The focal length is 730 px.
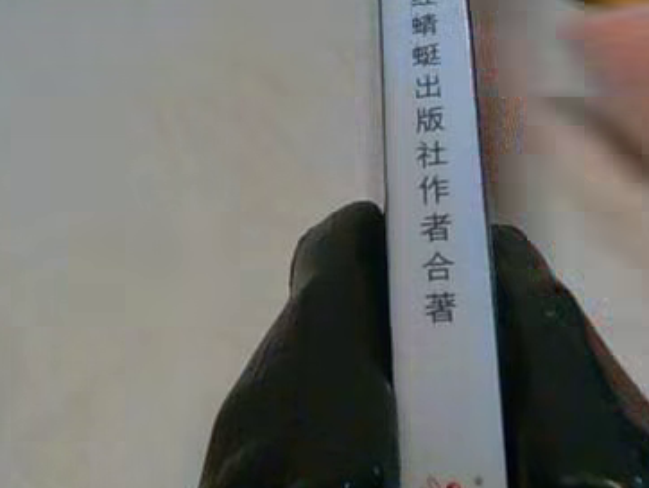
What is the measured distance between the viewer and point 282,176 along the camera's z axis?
1.660 ft

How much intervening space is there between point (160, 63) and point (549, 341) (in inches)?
23.84

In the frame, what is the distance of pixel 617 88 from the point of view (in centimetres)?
55.3

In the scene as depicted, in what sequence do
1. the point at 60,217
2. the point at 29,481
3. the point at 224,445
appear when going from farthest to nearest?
1. the point at 60,217
2. the point at 29,481
3. the point at 224,445

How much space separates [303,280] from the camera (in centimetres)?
7.8

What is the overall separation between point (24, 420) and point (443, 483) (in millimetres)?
301

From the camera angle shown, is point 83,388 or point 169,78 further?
point 169,78

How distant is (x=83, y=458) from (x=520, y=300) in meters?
0.28

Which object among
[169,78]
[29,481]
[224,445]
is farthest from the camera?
[169,78]

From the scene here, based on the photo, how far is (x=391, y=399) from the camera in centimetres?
6.5

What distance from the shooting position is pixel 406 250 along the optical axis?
0.07m

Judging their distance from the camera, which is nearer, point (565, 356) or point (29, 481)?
point (565, 356)

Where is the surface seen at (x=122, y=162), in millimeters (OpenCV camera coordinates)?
(-136, -55, 495)

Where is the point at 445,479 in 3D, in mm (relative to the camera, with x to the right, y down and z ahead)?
(10, 20, 63)

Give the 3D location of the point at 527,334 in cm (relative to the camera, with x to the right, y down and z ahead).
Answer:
(1.9, 0.8, 6.8)

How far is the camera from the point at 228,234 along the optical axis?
442mm

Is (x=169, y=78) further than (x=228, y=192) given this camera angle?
Yes

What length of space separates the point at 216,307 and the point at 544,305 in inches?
12.97

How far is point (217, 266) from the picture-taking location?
0.42m

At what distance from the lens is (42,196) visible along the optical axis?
1.485 feet

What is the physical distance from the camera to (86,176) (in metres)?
0.48

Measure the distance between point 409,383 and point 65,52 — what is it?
627 mm

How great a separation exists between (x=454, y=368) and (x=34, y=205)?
1.390 feet
